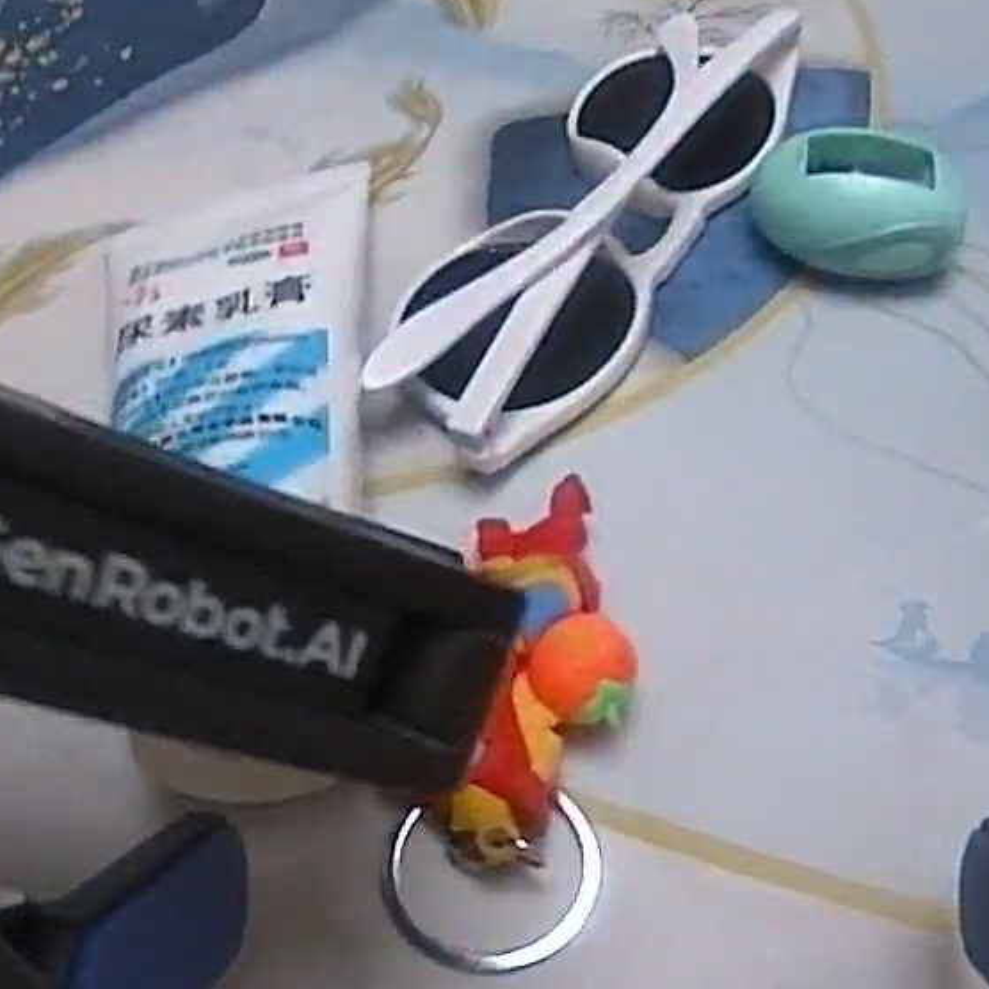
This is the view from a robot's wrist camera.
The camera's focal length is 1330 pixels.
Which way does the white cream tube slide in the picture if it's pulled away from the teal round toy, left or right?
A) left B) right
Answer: A) left
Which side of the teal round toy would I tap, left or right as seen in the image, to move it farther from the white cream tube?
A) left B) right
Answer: A) left
